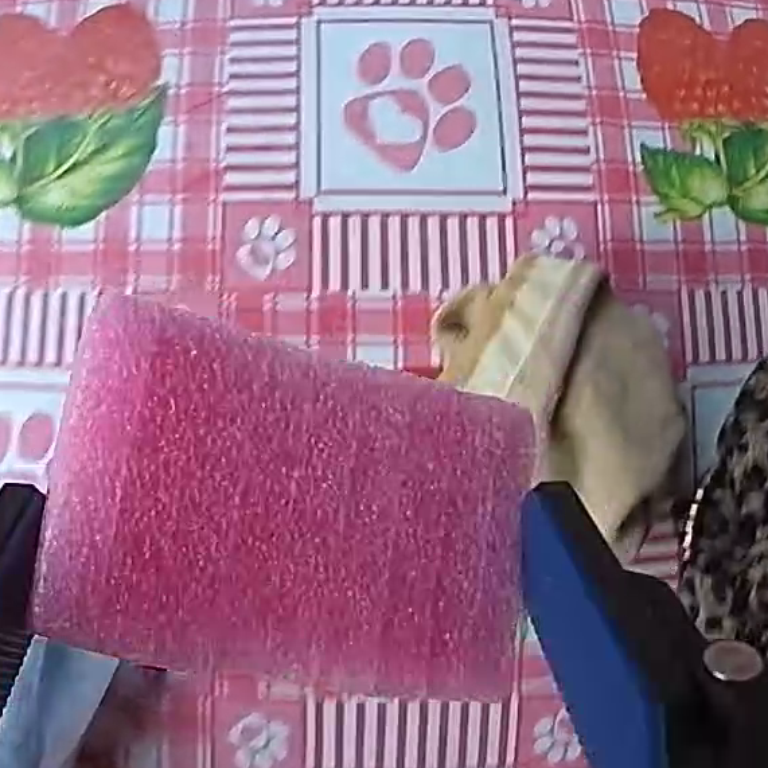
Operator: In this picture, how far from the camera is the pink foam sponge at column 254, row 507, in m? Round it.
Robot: 0.10 m
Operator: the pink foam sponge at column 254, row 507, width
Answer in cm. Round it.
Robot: 4 cm
